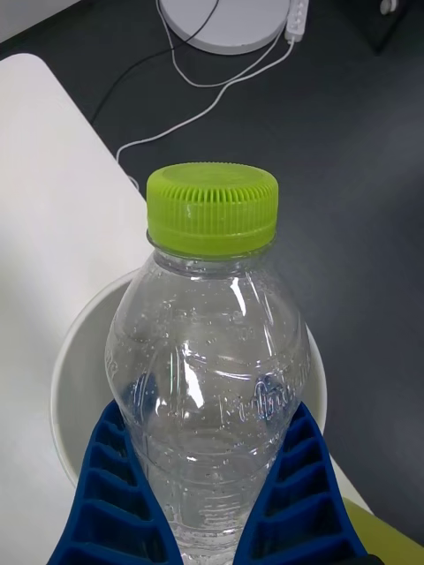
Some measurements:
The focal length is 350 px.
**Question:** the spot at (x=372, y=488) further from lens than the spot at (x=367, y=131)
**Answer:** no

**Question:** depth of the spot at (x=408, y=146)
Measure in metres. Tell me briefly.
**Answer:** Seen from the camera, the spot at (x=408, y=146) lies at a depth of 1.4 meters.

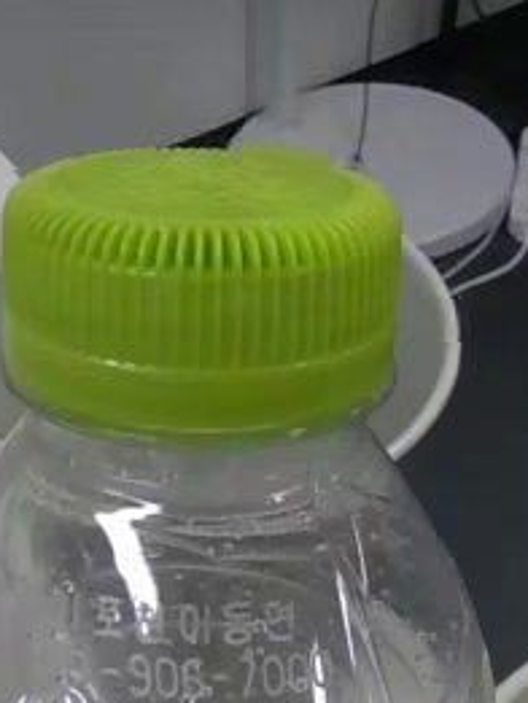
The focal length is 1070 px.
**Question:** the spot at (x=346, y=90) further from lens than the spot at (x=413, y=270)
**Answer:** yes

**Question:** depth of the spot at (x=483, y=63)
Measure in metres. Tell me briefly.
**Answer:** Seen from the camera, the spot at (x=483, y=63) lies at a depth of 2.6 meters.

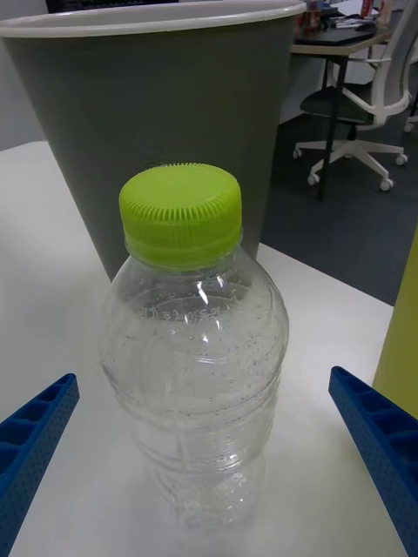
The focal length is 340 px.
**Question:** the bottle at (x=193, y=349) further from lens than the spot at (x=91, y=315)
**Answer:** no

**Question:** depth of the spot at (x=165, y=369)
Measure in metres. Tell me briefly.
**Answer:** Seen from the camera, the spot at (x=165, y=369) lies at a depth of 0.1 meters.

